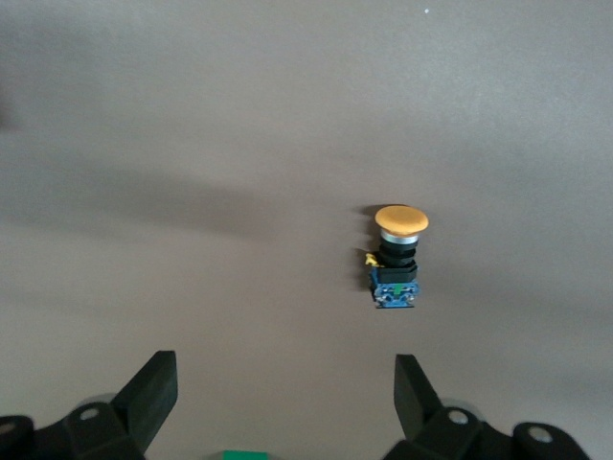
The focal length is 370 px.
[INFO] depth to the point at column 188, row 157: 26.9 cm
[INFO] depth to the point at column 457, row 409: 10.7 cm
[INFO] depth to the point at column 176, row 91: 25.0 cm
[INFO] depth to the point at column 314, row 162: 27.6 cm
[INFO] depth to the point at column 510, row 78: 26.1 cm
